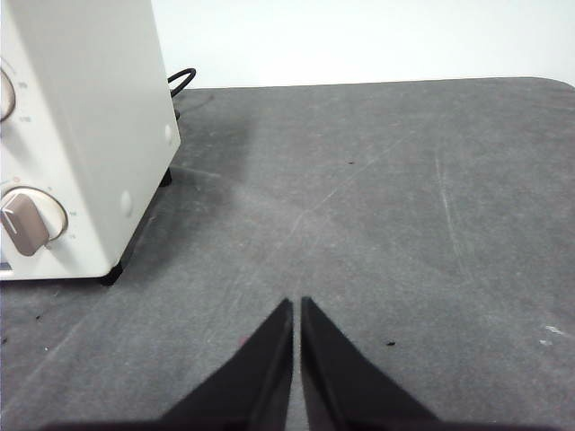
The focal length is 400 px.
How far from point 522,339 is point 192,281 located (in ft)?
0.728

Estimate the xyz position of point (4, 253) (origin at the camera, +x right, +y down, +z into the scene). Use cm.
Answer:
(-18.2, 2.5, 25.5)

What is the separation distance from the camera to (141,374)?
23.7 cm

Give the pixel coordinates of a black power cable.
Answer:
[179, 82]

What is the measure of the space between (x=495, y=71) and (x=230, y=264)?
23.64 inches

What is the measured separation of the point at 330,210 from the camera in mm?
373

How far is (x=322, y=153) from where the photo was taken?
471 mm

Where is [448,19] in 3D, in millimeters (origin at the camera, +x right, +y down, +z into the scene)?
(240, -304, 635)

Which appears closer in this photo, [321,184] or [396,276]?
[396,276]

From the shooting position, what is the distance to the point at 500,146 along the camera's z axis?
0.471 meters

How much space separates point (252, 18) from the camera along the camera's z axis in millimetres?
635

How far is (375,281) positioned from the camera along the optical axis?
0.294m

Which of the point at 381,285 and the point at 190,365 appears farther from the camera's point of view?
the point at 381,285

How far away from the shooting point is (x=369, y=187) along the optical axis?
0.404 metres

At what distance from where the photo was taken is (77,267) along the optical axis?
0.260 m

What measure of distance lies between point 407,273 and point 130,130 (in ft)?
0.754

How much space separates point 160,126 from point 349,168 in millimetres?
197

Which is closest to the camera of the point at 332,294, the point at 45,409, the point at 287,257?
the point at 45,409
